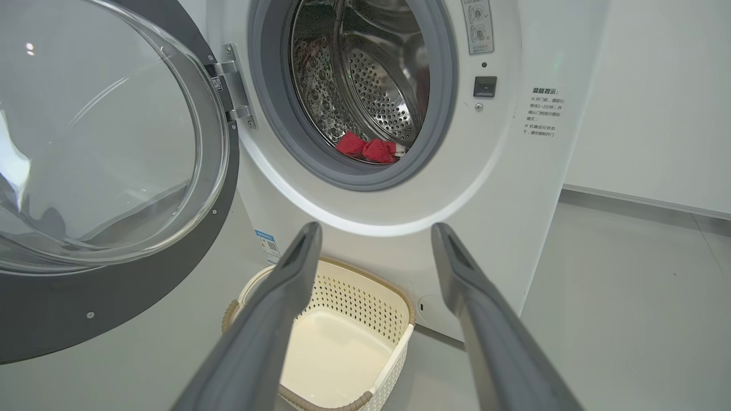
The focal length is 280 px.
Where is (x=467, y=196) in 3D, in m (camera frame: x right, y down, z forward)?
(0.124, -0.009, 0.336)

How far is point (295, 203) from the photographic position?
505 millimetres

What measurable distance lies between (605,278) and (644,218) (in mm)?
301

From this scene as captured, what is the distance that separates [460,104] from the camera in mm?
301

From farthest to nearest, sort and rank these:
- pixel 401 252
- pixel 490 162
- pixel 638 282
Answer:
pixel 638 282, pixel 401 252, pixel 490 162

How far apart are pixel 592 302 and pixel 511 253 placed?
0.374 metres

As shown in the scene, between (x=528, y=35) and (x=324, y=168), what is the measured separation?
1.031ft

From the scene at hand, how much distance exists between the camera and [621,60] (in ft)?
1.983

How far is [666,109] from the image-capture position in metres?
0.604

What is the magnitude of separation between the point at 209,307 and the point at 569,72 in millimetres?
730

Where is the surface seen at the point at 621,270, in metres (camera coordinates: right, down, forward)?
(0.575, 0.149, 0.609)

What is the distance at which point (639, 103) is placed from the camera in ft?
2.049

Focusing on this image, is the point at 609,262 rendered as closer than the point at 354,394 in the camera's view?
No

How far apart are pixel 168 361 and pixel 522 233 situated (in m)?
0.640

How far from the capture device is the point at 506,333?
0.064 metres

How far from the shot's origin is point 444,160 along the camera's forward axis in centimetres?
34.3

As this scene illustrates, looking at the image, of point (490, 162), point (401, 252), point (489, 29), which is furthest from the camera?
point (401, 252)

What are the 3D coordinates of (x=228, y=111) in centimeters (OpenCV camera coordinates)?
(-20.4, -13.9, 42.4)

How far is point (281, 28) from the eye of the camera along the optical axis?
403mm

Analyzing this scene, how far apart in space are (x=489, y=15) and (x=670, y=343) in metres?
0.635

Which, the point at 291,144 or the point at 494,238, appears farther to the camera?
the point at 291,144

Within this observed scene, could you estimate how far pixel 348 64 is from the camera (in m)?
0.668

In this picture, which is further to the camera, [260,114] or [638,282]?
[638,282]
